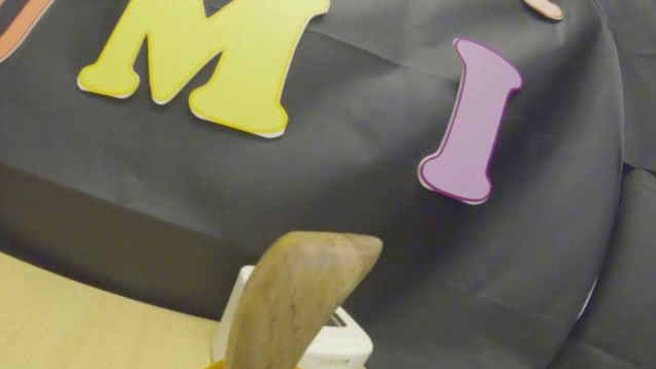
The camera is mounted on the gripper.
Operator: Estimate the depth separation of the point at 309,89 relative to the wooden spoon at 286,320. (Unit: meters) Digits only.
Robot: 0.423
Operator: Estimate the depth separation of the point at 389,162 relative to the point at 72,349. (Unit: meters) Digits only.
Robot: 0.237
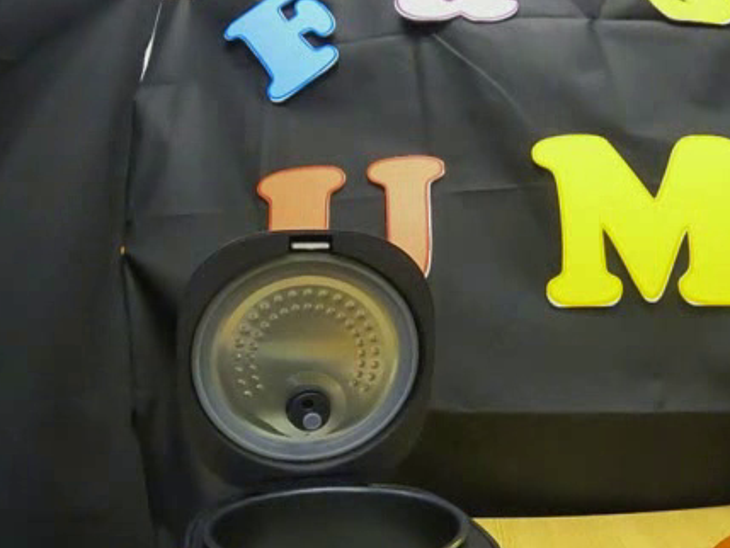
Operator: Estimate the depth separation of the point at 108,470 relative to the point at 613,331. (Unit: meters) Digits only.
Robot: 0.127
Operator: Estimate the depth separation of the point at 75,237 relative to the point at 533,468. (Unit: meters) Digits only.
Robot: 0.186
